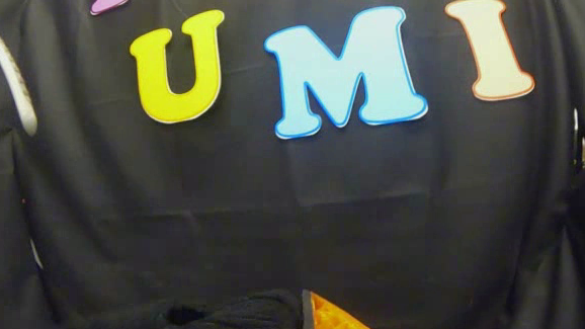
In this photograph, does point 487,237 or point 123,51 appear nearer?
point 487,237

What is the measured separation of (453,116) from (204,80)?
0.556 meters

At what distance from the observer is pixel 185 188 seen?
0.708m

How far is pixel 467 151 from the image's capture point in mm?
601

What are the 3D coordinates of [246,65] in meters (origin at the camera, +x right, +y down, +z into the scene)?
(-0.103, -0.249, 0.686)

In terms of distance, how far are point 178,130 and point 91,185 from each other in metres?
0.314

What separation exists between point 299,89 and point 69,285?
91.2 cm

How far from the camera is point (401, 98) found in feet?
2.042

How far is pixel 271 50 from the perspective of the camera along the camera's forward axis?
0.674 meters

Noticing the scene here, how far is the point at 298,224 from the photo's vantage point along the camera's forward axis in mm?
667

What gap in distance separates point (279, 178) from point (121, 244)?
1.517 feet

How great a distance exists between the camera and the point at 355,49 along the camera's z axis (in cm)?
63.8

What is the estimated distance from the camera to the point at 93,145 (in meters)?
0.752

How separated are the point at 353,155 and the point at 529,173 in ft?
1.339

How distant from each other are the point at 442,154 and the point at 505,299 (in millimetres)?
525

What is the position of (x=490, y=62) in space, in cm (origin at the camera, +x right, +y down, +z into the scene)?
(42.9, -25.0, 57.8)

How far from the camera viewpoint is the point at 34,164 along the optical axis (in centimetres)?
76.9

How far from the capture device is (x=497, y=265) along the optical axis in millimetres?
612

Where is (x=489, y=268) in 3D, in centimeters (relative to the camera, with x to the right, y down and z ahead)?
(45.0, 27.5, 61.2)

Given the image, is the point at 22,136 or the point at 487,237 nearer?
the point at 487,237
